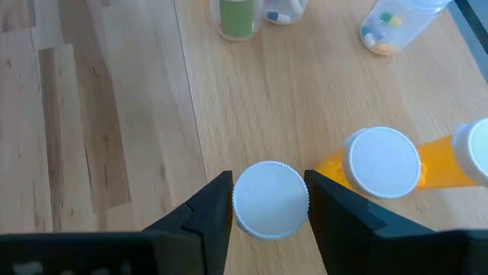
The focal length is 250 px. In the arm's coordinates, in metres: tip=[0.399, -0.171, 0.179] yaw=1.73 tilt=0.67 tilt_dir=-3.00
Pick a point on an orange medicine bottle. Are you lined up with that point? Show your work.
Orange medicine bottle: at (270, 200)
Spot straight below the gripper: (272, 179)
Gap right in the image ≈ -0.004 m
Gap up in the image ≈ -0.010 m
Image right, in the arm's axes = (cos(yaw), sin(yaw)) = (cos(1.73), sin(1.73)) = (-0.159, 0.987)
Image up, in the arm's axes = (-sin(yaw), cos(yaw)) = (-0.987, -0.159)
Move = gap right × image right + gap up × image up = -0.004 × (-0.159, 0.987) + (-0.010) × (-0.987, -0.159) = (0.011, -0.002) m
Target = tip + move = (0.399, -0.171) + (0.011, -0.002) = (0.410, -0.173) m
Length of the move = √(0.011² + (-0.002)²) = 0.011 m
Lined up (within 0.02 m)? 0.011 < 0.02, so yes
